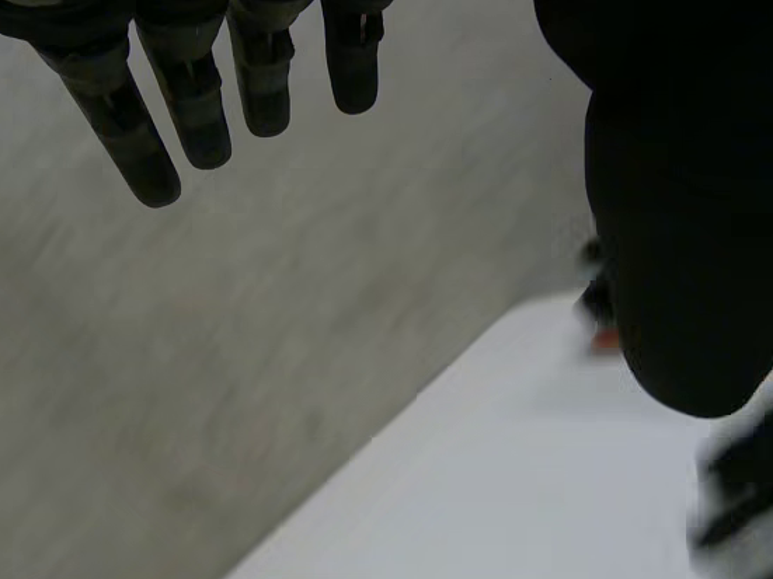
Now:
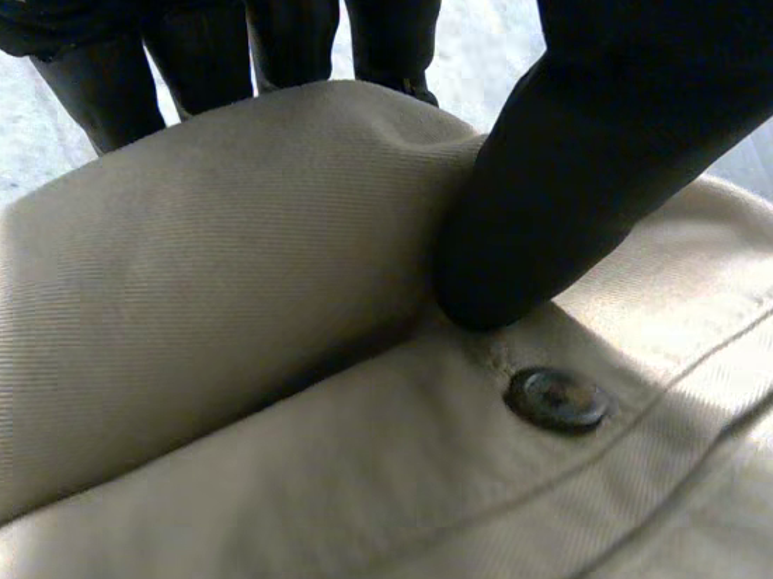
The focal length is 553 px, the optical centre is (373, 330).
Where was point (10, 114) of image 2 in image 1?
out of view
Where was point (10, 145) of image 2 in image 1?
out of view
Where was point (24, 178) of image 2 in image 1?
out of view
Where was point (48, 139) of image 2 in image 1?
out of view
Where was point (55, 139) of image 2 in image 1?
out of view
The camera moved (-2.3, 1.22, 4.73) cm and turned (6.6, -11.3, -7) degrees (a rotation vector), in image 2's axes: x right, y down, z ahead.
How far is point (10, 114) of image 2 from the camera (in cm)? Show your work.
In image 1: out of view, so can't triangulate
Depth by eye: about 53.9 cm
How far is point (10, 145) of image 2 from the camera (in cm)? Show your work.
In image 1: out of view, so can't triangulate
Depth by eye: about 53.4 cm
